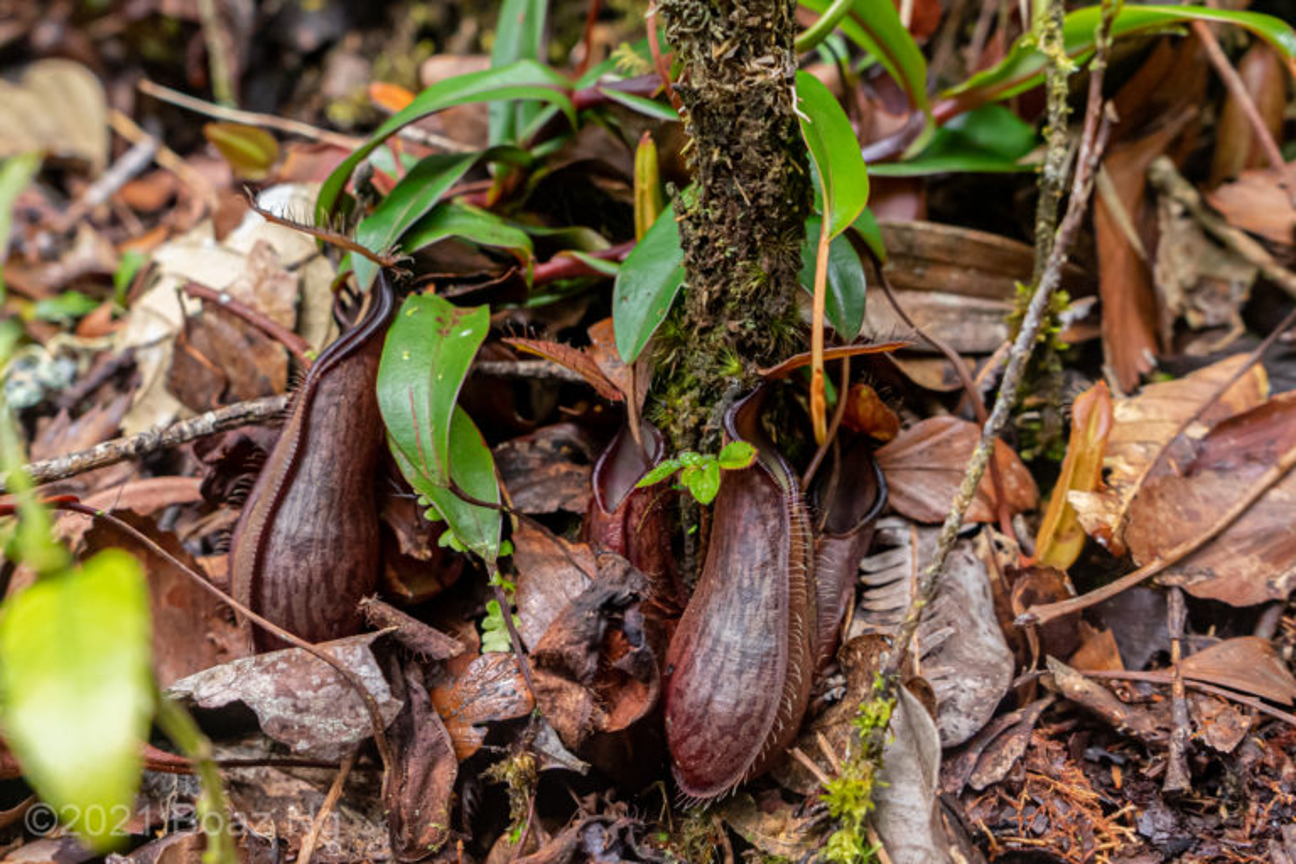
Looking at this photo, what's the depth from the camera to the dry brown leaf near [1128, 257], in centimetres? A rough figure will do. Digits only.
41

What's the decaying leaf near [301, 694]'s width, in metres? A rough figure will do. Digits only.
0.03

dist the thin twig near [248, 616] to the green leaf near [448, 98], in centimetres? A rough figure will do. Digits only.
18

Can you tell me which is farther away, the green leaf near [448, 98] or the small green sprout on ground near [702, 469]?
green leaf

